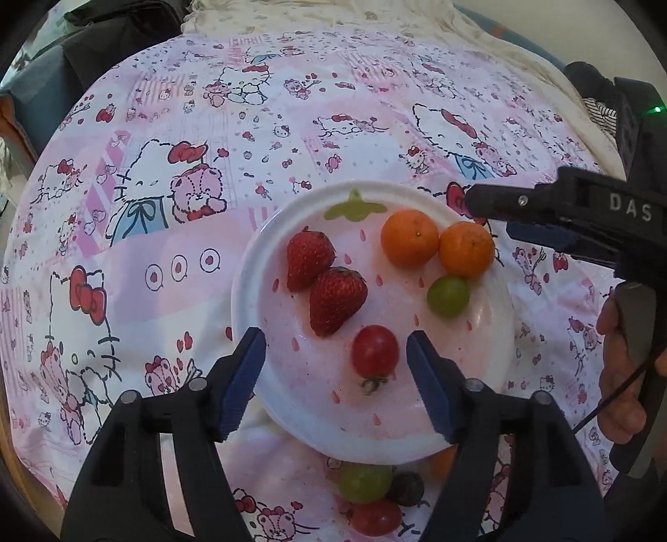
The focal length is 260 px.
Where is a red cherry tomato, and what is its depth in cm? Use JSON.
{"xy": [374, 351], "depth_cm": 14.3}
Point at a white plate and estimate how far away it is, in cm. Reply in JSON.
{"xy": [267, 267], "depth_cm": 16.0}
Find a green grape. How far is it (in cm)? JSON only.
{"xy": [448, 295], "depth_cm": 16.5}
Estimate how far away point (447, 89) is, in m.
0.326
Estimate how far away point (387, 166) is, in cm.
21.5
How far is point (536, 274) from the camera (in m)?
0.201
